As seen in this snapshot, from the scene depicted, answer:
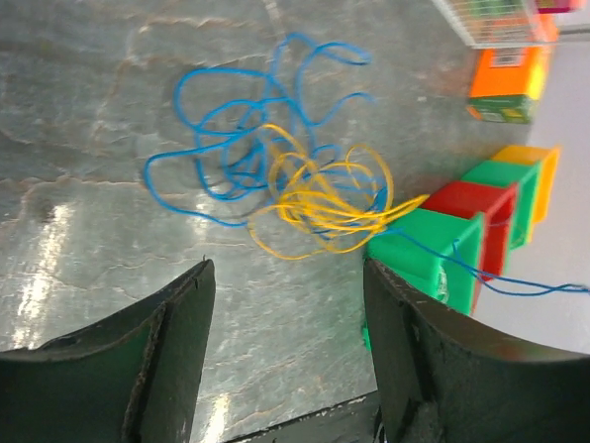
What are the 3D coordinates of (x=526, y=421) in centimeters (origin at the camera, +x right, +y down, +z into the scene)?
(3.0, 2.6, 5.1)

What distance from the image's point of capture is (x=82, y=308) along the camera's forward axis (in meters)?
0.199

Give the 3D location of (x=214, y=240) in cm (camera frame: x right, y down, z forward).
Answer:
(-5.3, 1.2, 25.3)

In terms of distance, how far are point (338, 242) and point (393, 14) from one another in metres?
0.209

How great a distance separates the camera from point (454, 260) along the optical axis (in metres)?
0.439

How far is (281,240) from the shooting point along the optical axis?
0.302 metres

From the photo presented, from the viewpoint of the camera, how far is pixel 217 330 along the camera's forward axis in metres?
0.274

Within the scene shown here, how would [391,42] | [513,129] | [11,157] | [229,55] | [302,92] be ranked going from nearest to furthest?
[11,157] → [229,55] → [302,92] → [391,42] → [513,129]

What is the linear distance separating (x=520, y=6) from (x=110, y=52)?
14.88 inches

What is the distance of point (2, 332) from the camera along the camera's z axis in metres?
0.175

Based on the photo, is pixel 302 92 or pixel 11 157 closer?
pixel 11 157

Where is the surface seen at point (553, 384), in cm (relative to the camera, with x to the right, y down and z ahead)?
(3.0, 1.9, 4.5)

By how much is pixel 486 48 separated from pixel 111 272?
486mm

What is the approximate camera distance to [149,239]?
21.8 cm

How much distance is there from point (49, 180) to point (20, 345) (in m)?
0.079

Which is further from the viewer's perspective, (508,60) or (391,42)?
(508,60)

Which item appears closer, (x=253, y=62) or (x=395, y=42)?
(x=253, y=62)

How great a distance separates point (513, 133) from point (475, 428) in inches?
30.14

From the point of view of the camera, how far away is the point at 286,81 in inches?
10.50

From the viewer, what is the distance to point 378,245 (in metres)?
0.390

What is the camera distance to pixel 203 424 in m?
0.286

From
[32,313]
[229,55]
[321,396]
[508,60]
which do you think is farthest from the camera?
[508,60]

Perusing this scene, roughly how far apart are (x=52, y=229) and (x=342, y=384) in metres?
0.355
